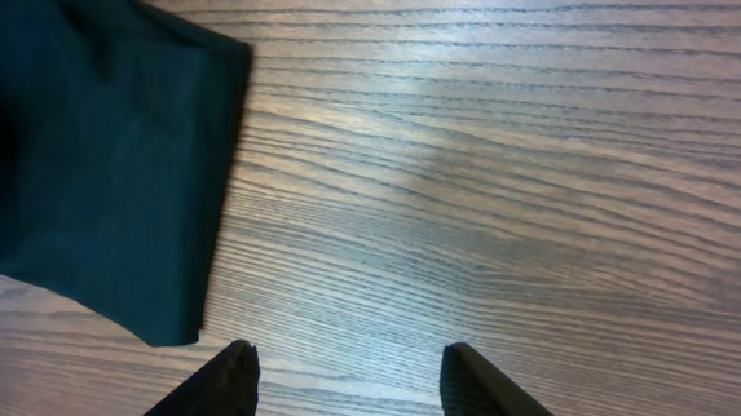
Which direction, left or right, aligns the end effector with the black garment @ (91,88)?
left
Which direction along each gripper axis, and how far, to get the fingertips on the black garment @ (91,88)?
15.5 centimeters to the left, 3.4 centimeters up and 18.4 centimeters forward
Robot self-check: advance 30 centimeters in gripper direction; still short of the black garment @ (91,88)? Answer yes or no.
no
